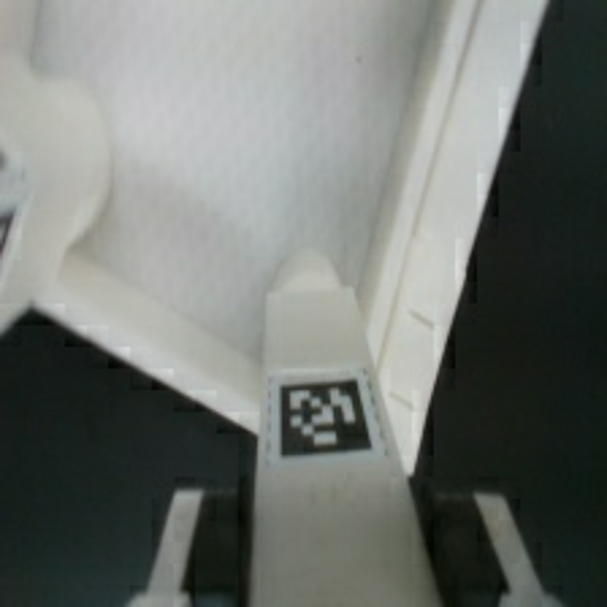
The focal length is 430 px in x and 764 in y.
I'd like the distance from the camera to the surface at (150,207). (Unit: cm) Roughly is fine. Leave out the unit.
17
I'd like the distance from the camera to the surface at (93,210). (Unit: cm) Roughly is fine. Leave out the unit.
16
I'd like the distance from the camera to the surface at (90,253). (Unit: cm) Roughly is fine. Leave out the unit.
17
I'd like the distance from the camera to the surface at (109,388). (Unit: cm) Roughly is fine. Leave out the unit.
19
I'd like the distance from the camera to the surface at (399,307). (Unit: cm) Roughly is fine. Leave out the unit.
16
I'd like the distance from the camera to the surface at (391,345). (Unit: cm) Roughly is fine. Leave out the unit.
16
